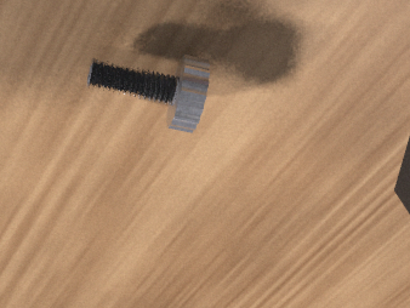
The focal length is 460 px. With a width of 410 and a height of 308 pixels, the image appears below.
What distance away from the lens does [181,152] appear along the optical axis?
0.137 m

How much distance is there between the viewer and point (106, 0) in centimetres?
10.9

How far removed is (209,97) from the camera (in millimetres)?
127

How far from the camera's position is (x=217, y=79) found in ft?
0.406

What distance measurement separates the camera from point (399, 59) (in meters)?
0.124

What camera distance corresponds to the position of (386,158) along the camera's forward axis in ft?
0.472

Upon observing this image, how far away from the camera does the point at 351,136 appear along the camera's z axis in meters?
0.138

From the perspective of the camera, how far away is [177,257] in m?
0.163
